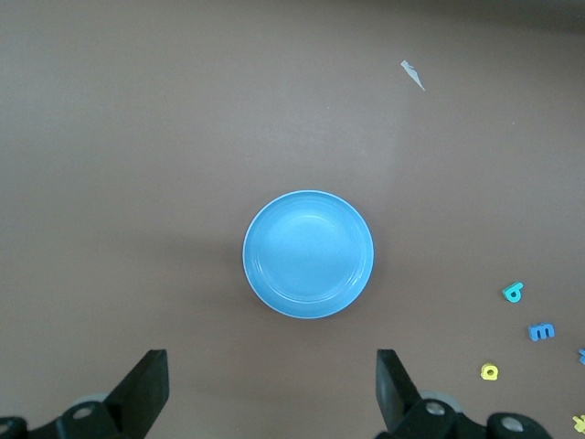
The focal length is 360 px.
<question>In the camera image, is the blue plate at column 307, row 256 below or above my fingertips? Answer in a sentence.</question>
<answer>In the camera image, the blue plate at column 307, row 256 is above the fingertips.</answer>
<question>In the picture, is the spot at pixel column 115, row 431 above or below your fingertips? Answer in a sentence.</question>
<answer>In the picture, the spot at pixel column 115, row 431 is below the fingertips.</answer>
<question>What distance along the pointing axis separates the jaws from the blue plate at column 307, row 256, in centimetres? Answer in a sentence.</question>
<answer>In the gripper's forward direction, the gap from the tips to the blue plate at column 307, row 256 measures 38.9 centimetres.</answer>
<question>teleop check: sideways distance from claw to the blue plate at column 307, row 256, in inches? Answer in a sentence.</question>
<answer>Relative to the jaws, the side-to-side position of the blue plate at column 307, row 256 is 1.1 inches to the right.</answer>
